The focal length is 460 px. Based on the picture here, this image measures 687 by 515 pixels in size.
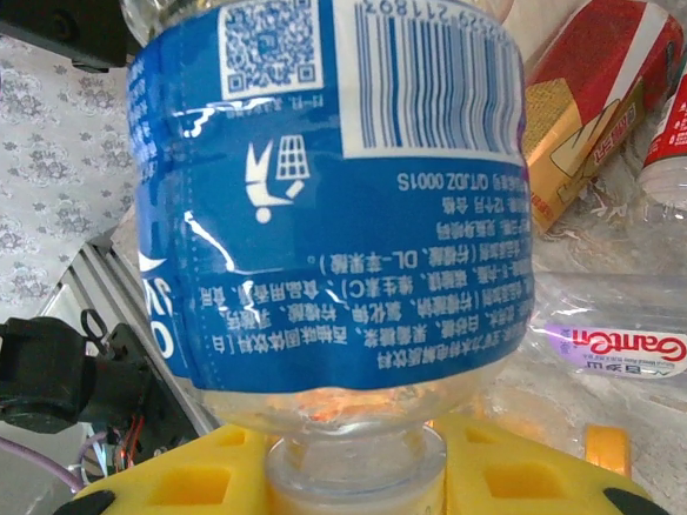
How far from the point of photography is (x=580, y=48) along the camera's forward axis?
0.27m

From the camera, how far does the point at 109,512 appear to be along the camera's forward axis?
0.06m

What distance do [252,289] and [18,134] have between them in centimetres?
68.5

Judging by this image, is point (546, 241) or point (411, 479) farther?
point (546, 241)

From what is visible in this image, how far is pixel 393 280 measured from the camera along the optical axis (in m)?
0.06

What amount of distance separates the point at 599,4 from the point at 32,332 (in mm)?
482

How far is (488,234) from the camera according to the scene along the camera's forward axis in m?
0.06

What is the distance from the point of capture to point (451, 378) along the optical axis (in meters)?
0.06

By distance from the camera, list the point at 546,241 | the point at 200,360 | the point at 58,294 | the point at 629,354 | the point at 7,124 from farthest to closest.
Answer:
the point at 58,294 → the point at 7,124 → the point at 546,241 → the point at 629,354 → the point at 200,360

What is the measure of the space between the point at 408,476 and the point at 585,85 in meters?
0.27

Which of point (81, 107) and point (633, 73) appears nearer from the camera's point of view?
point (633, 73)

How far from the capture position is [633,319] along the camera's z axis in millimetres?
215

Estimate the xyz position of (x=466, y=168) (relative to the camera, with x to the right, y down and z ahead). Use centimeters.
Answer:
(1.6, -1.2, 6.1)

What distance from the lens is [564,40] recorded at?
278 mm

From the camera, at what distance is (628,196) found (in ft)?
0.94

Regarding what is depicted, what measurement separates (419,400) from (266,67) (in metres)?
0.05

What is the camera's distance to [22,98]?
1.890 feet

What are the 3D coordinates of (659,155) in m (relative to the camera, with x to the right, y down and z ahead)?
(0.163, -0.053, 0.233)

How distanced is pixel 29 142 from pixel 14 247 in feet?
0.49

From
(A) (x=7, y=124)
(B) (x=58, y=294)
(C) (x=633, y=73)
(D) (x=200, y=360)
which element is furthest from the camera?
(B) (x=58, y=294)

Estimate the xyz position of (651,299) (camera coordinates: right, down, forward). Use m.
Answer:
(0.149, 0.020, 0.217)

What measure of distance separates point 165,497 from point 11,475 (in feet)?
2.08

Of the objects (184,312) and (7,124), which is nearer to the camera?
(184,312)
